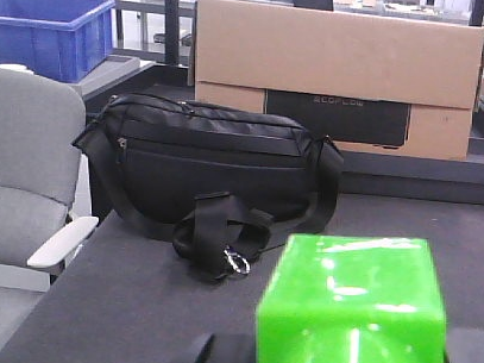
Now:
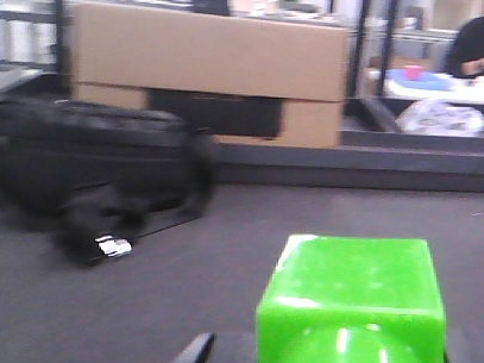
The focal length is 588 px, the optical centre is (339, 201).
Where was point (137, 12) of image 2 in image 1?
[264, 8]
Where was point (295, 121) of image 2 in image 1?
[421, 129]
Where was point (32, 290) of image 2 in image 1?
[155, 309]
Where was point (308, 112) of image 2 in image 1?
[436, 119]
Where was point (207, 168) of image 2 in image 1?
[330, 179]
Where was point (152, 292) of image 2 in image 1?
hidden
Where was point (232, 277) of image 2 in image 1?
hidden
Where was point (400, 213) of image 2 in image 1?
out of view
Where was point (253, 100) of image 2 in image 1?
[378, 105]
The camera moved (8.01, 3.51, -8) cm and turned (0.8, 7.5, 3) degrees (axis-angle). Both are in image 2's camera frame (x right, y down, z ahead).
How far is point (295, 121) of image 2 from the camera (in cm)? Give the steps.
Same point in image 1: (421, 129)
Lens distortion: small
Corrected for the turn = (421, 129) rotated by (-0.8, -7.5, -3) degrees = (340, 136)
Shift in x = 340 - 295 = 45 px
Pixels from centre = 340 - 339 = 1 px
Depth = (focal length * move right - pixels from centre * move ahead) / shift = (588 * 8.01 - 1 * (-8)) / 45 = (4709.88 - (-8)) / 45 = 4717.88 / 45 = 104.8 cm
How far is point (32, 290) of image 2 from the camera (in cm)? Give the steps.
Same point in image 1: (155, 309)
Lens distortion: small
Corrected for the turn = (155, 309) rotated by (-0.8, -7.5, -3) degrees = (72, 335)
Shift in y = 335 - 290 = 45 px
Pixels from centre = 335 - 201 = 134 px
Depth = (focal length * move down - pixels from centre * move ahead) / shift = (588 * 3.51 - 134 * (-8)) / 45 = (2063.88 - (-1072)) / 45 = 3135.88 / 45 = 69.7 cm
